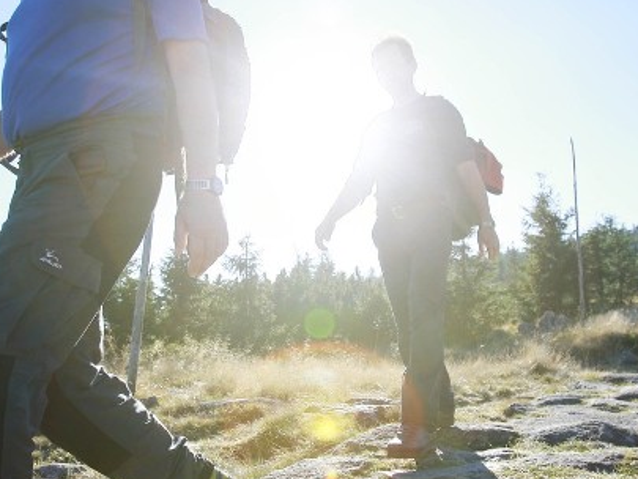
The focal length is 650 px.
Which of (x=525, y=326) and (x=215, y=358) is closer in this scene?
(x=215, y=358)

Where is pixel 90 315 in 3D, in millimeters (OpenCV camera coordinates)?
(-564, 189, 1597)

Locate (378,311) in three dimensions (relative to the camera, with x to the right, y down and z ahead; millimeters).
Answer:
(3645, 4370, 39336)

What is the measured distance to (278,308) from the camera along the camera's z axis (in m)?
51.2

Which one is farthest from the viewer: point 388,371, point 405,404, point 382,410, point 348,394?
point 388,371

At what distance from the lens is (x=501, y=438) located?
11.4 ft

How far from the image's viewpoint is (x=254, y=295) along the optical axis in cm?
4623

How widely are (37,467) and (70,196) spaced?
113 inches

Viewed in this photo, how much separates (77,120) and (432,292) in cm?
214

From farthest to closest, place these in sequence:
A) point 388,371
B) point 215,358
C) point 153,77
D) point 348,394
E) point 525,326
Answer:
point 525,326 → point 215,358 → point 388,371 → point 348,394 → point 153,77

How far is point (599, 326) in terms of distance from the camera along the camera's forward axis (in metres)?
13.7

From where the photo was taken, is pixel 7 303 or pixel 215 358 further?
pixel 215 358

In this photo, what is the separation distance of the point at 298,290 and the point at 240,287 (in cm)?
855

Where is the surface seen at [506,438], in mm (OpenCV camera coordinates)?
(1012, 1077, 3490)

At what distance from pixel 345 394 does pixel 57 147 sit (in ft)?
18.5

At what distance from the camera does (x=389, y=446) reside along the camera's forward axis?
123 inches

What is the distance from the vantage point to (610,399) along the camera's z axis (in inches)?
202

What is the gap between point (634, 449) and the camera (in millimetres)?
3026

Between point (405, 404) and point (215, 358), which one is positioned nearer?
point (405, 404)

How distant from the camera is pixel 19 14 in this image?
6.22ft

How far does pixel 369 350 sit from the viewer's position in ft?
121

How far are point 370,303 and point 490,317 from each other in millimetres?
8980

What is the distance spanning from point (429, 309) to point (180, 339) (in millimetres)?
32213
